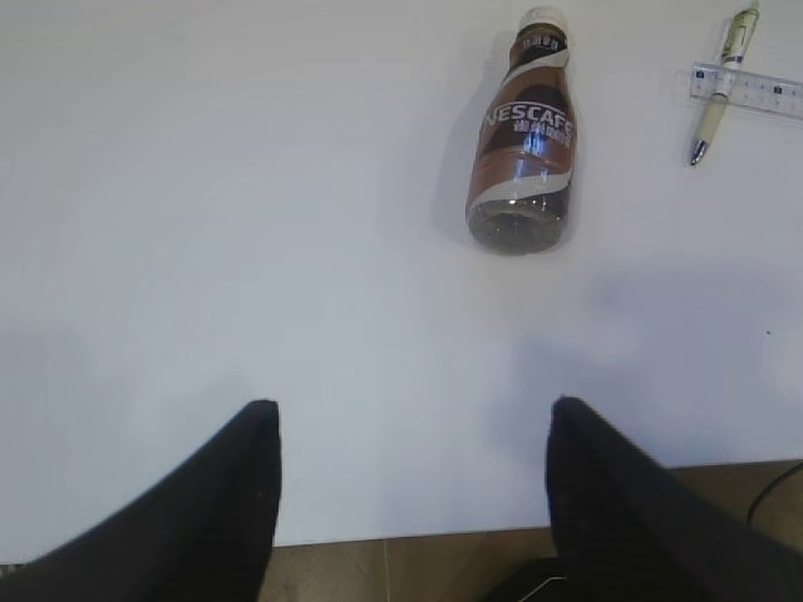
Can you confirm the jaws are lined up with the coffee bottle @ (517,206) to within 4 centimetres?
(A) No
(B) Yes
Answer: A
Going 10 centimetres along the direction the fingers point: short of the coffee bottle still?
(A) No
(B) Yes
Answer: B
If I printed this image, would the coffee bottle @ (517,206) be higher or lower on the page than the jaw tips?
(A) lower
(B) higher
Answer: B
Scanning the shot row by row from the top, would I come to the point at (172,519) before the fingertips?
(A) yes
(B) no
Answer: B
